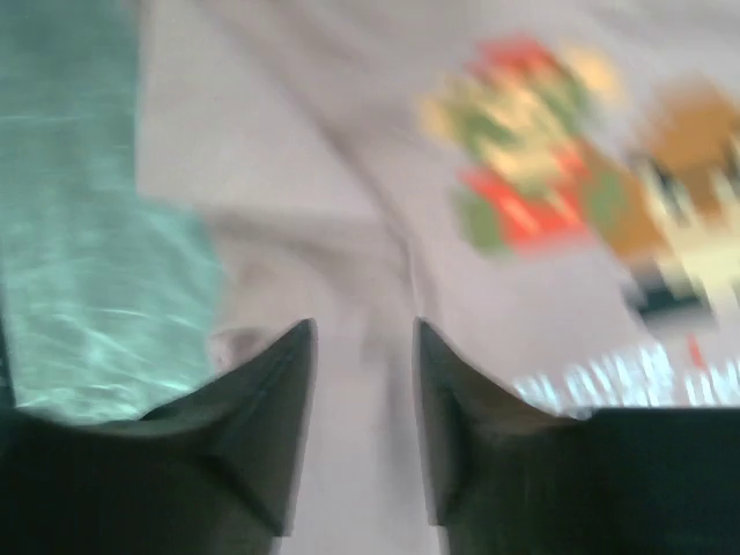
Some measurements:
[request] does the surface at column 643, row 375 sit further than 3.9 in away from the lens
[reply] yep
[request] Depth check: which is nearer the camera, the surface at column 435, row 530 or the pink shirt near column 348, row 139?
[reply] surface at column 435, row 530
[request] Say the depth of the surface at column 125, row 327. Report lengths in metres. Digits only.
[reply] 0.241
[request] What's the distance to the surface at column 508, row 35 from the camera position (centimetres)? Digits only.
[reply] 21.8
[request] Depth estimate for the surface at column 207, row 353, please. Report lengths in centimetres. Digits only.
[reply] 23.9
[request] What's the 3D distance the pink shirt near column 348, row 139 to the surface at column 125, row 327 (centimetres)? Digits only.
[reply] 15.4
